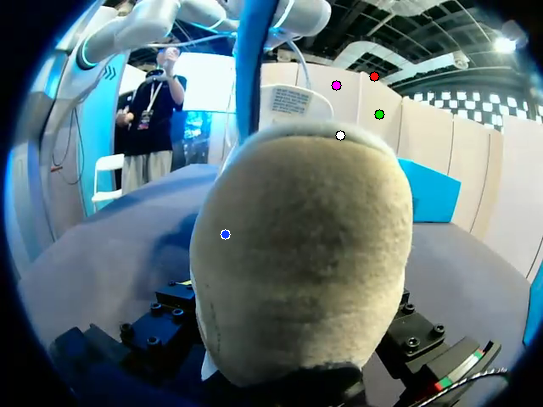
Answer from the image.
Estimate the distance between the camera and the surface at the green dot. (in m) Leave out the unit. 1.61
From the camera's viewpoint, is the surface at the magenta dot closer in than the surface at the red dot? Yep.
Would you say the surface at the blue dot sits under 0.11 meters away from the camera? Yep.
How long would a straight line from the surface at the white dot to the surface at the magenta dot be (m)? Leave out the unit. 2.01
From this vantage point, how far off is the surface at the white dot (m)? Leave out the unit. 0.05
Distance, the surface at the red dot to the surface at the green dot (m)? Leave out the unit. 4.75
